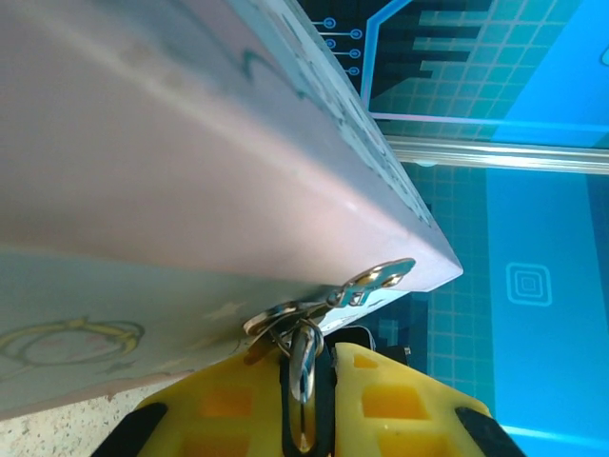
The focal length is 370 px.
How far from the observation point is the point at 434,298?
68.2 cm

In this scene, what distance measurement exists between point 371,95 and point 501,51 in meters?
0.21

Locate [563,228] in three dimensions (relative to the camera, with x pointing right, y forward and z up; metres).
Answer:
(0.496, 0.701, 0.000)

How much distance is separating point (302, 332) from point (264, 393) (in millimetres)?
13

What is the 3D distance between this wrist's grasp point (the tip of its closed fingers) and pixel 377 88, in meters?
0.64

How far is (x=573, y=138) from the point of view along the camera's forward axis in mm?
697

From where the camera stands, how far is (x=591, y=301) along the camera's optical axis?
64.9cm

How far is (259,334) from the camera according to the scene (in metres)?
0.08

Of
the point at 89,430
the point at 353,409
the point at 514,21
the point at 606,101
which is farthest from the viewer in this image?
the point at 606,101

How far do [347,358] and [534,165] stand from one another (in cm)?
80.7

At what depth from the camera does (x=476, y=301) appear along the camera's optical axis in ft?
2.21

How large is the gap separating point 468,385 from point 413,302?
16.2 centimetres

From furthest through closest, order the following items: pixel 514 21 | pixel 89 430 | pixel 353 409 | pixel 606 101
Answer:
pixel 606 101 > pixel 514 21 > pixel 89 430 > pixel 353 409

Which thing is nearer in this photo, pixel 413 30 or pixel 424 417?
pixel 424 417

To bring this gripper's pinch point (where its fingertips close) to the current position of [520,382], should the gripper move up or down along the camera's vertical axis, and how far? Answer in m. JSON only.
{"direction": "down", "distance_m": 0.225}

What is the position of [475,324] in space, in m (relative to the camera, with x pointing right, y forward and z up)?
(0.306, 0.658, -0.172)

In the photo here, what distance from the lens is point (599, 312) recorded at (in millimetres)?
642

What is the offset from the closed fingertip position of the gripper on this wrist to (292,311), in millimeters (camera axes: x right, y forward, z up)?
(-4, -15, 17)

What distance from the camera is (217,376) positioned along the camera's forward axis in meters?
0.07

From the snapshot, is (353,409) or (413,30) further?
(413,30)

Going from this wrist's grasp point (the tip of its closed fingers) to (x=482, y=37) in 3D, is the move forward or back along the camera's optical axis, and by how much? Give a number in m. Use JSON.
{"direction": "forward", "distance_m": 0.433}

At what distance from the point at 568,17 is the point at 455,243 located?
1.275 feet

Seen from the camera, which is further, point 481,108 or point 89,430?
point 481,108

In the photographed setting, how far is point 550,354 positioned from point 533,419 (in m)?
0.11

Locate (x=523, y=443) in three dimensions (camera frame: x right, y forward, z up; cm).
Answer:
(35.0, 58.5, -34.3)

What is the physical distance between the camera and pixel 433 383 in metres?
0.07

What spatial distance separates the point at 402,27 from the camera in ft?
1.73
